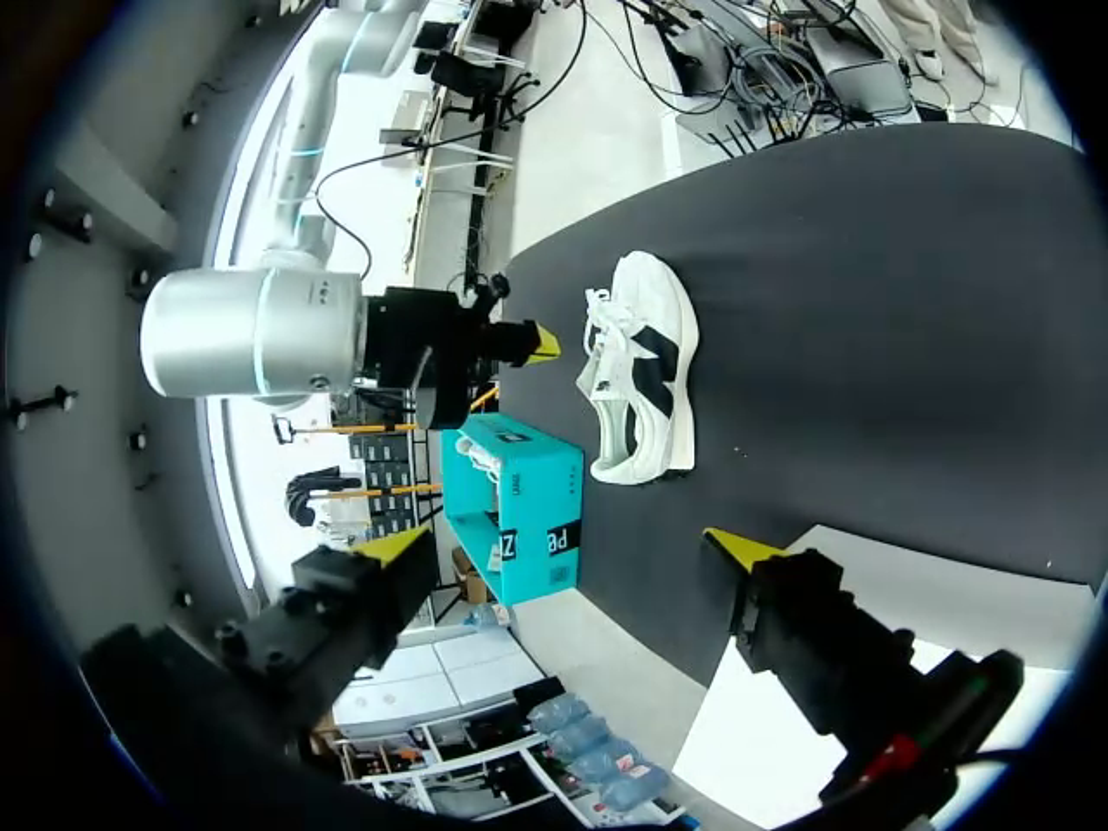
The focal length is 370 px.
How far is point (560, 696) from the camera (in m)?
2.111
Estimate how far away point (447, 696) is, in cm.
214.6
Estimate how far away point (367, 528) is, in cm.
297.9
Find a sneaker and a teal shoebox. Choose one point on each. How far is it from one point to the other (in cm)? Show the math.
Sneaker: pixel (641, 329), depth ≈ 40.7 cm
Teal shoebox: pixel (516, 520), depth ≈ 57.0 cm
Difference across the image ≈ 31.9 cm
Depth difference = 57.0 − 40.7 = 16.3 cm
Total distance = √(difference across the image² + depth difference²) = √(31.9² + 16.3²) = 35.8 cm
